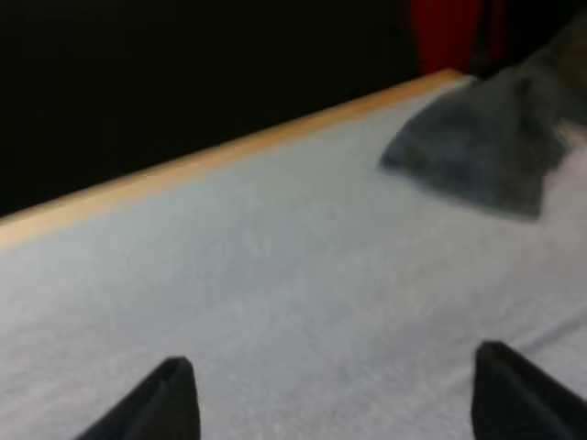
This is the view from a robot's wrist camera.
How far is the spot at pixel (x=261, y=300) from me, looking through this camera?
(1) 24 cm (2) 35 cm (3) 53 cm (4) 78 cm
(3) 53 cm

How far is the spot at pixel (x=310, y=193) from me, looking through this camera?
(1) 65 cm (2) 30 cm
(1) 65 cm

How far is the spot at pixel (x=280, y=317) from me, looking through this camera?
(1) 104 cm (2) 73 cm (3) 51 cm (4) 36 cm
(3) 51 cm

How far is the spot at pixel (x=168, y=198) from me, looking through this camera?
(1) 9 cm (2) 66 cm (3) 18 cm (4) 34 cm
(2) 66 cm

How far is the spot at pixel (x=411, y=249) from me, looking through this camera?
(1) 57 cm (2) 31 cm (3) 195 cm (4) 105 cm
(1) 57 cm

How far is the spot at pixel (x=112, y=104) from me, looking through this camera?
(1) 134 cm (2) 76 cm
(2) 76 cm

Checking: how far is the spot at pixel (x=143, y=319) from my camera right now?
(1) 27 cm (2) 52 cm (3) 14 cm (4) 7 cm
(2) 52 cm

Roughly how far is the spot at pixel (x=143, y=319) from the spot at pixel (x=168, y=198) in the actual scene?
(1) 10 cm (2) 19 cm
(2) 19 cm

